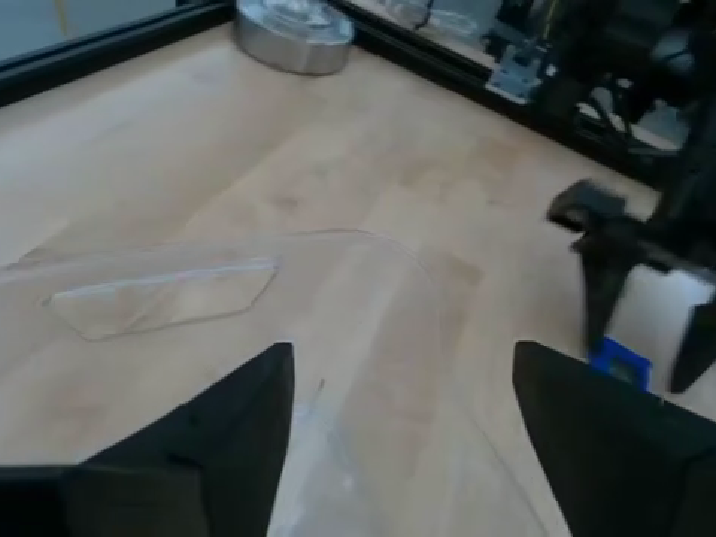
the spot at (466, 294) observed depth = 33.9 cm
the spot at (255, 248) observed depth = 31.1 cm
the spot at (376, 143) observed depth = 44.0 cm
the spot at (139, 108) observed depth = 37.6 cm
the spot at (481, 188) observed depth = 44.2 cm
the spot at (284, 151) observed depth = 39.2 cm
